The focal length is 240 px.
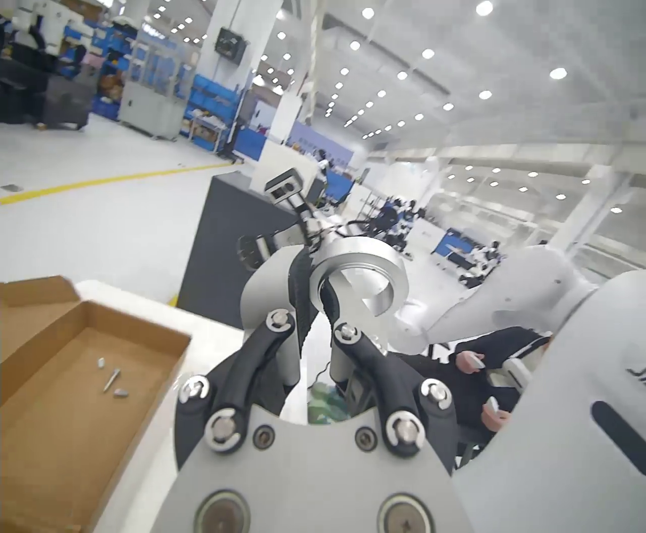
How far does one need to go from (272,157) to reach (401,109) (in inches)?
300.46

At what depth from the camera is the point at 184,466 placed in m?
0.053

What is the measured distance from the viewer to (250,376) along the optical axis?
7.4 cm

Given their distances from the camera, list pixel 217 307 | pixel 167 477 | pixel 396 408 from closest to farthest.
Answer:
pixel 396 408
pixel 167 477
pixel 217 307

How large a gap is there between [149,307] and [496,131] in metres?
7.963

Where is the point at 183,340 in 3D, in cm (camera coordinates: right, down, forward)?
(-26.8, 14.4, 48.6)

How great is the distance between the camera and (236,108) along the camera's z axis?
16.368 feet

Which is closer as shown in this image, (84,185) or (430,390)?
(430,390)

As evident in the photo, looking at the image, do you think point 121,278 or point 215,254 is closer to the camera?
point 215,254

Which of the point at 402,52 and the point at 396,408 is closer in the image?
the point at 396,408

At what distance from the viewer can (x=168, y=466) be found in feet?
1.132

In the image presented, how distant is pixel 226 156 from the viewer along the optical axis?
18.557 feet

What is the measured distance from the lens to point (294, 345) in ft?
0.293

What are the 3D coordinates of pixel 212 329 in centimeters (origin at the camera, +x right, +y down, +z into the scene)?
(-26.2, 15.3, 61.1)

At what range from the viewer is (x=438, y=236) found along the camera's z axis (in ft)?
21.305

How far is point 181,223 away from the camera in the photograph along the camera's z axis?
8.673ft

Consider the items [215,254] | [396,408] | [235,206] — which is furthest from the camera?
[215,254]

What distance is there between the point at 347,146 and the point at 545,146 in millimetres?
4869

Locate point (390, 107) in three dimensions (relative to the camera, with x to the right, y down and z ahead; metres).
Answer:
(2.200, -4.707, 6.825)

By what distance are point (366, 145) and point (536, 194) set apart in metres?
4.675

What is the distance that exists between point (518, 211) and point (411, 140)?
3612 mm

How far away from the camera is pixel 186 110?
524.5cm

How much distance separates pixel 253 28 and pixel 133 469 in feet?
20.337
